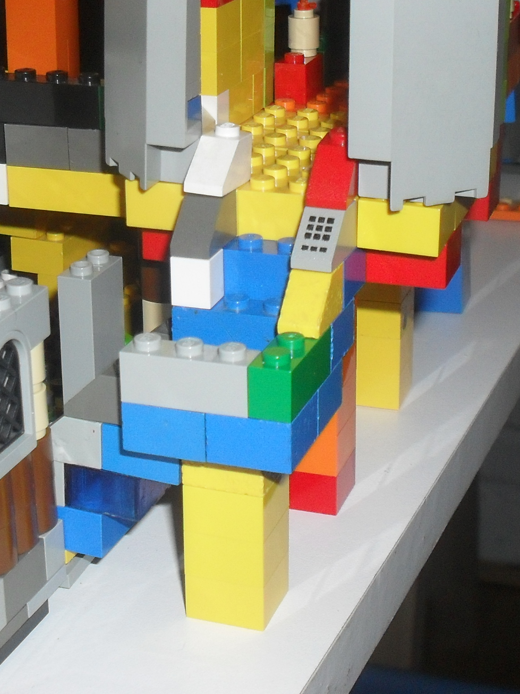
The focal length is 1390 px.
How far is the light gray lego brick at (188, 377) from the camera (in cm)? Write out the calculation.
Edges: (119, 367), (247, 383)
Actual size ~ 2.3 cm
Size in the image = sqrt((247 - 119)**2 + (383 - 367)**2) = 129 px
Depth = focal length * actual size / size in the image = 1390 * 2.3 / 129 = 24.8 cm
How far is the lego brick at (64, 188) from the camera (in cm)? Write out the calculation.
Edges: (7, 186), (123, 196)
Actual size ~ 2.5 cm
Size in the image = sqrt((123 - 7)**2 + (196 - 186)**2) = 116 px
Depth = focal length * actual size / size in the image = 1390 * 2.5 / 116 = 30.0 cm
